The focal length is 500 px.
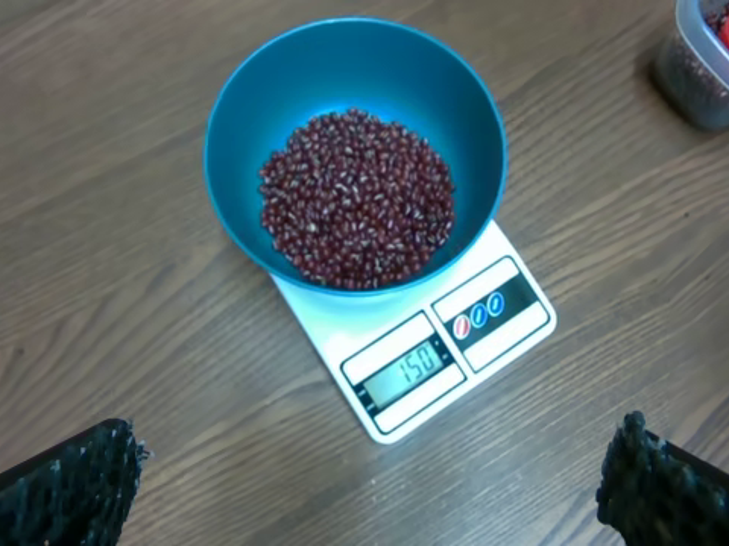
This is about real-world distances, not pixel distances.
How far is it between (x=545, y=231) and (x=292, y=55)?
220mm

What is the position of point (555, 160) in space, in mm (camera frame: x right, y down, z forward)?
(152, -90, 387)

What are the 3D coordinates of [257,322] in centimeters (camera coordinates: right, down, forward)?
(-7.5, 3.5, 35.1)

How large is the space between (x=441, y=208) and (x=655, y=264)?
0.596 ft

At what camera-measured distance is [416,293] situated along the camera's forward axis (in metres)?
0.33

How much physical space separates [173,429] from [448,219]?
0.751 feet

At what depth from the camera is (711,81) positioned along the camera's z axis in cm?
35.4

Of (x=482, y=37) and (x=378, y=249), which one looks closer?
(x=378, y=249)

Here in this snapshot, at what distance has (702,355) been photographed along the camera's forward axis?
349 millimetres

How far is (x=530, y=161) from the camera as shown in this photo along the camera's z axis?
15.20 inches

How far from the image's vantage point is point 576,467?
32.9 centimetres

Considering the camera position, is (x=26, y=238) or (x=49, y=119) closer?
(x=26, y=238)

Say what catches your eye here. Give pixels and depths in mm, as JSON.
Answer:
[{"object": "bright blue bowl", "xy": [347, 69], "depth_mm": 321}, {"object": "white scale", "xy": [433, 361], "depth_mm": 329}, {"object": "worktop", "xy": [44, 304], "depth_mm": 351}]

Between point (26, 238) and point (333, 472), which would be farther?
point (26, 238)

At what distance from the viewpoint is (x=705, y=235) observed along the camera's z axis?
1.222 ft

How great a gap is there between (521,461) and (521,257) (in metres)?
0.14

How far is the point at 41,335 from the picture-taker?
34.6 centimetres

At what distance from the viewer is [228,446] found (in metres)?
0.33
